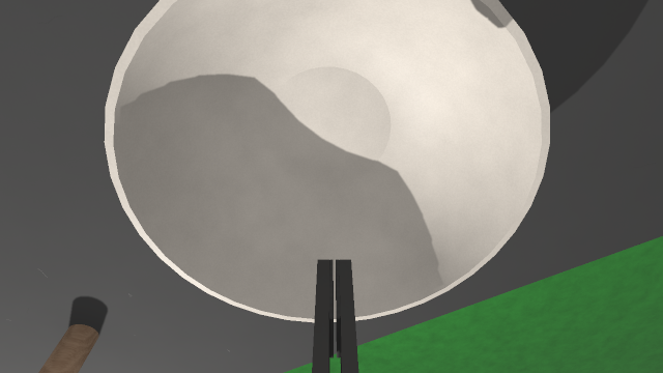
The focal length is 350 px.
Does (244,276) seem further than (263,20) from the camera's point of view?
Yes

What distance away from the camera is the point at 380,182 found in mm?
205

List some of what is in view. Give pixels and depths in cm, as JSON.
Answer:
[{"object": "bowl", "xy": [326, 145], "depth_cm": 19.4}, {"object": "cylinder", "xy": [71, 350], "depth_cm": 26.4}]

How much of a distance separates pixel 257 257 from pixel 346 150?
0.253 ft

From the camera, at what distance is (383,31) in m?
0.152

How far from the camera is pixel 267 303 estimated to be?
0.184 m

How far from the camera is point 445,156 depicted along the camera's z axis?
0.595 ft

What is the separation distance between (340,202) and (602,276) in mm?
1723

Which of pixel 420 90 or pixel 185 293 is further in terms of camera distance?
pixel 185 293

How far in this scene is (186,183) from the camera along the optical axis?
0.171 m

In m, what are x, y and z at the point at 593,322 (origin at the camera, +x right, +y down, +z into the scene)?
(1.223, 0.637, 1.641)

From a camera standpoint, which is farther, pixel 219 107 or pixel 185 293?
pixel 185 293

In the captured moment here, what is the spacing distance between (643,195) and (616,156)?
0.135 ft

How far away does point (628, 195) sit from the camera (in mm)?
223

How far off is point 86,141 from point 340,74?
0.144m

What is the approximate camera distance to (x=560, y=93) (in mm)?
185

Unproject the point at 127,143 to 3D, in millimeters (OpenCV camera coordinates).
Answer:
(-78, -16, 134)

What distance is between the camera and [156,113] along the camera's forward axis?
143 millimetres
